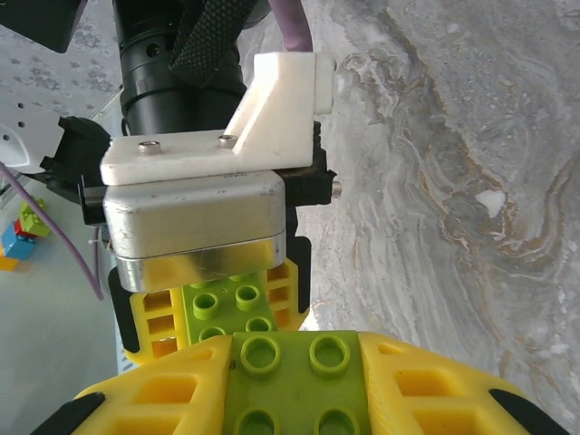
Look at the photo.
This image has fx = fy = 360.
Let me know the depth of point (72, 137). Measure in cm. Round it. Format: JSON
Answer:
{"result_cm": 38}
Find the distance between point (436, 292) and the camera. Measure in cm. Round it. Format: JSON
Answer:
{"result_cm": 26}
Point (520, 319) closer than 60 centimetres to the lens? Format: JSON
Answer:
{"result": true}
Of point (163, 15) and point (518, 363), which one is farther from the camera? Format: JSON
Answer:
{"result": "point (518, 363)"}
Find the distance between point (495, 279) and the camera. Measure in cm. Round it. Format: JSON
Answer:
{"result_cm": 24}
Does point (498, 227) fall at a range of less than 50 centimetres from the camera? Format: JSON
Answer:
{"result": true}
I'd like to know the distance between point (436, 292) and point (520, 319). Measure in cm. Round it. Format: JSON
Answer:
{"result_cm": 5}
